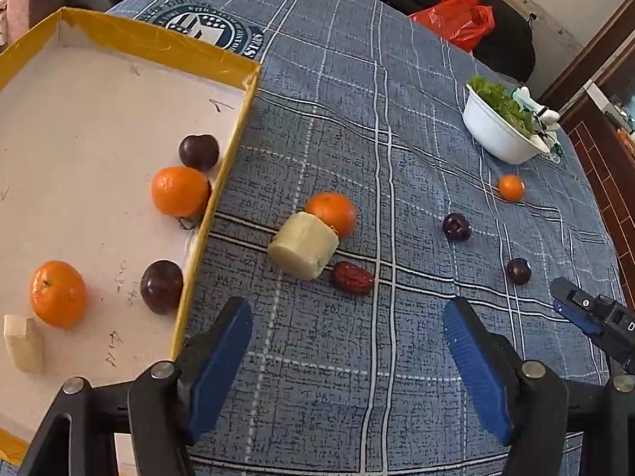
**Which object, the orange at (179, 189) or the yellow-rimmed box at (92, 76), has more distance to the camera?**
The yellow-rimmed box.

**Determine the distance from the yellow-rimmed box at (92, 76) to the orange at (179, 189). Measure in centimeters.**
Approximately 16.6 centimeters.

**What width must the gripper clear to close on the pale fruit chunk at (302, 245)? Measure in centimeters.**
Approximately 3.6 centimeters.

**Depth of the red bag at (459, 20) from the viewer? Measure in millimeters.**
Approximately 957 millimeters.

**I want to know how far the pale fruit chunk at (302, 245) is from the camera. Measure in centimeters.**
Approximately 19.8 centimeters.

